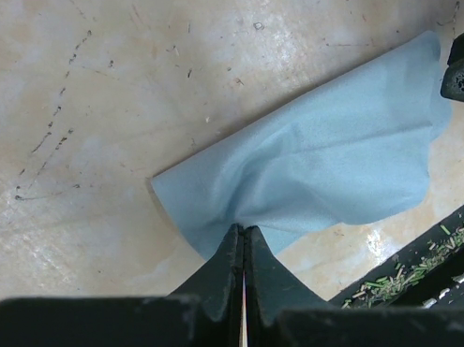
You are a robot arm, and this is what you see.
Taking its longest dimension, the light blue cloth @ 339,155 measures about 14.0 cm.
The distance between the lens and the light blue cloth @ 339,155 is 16.4 cm.
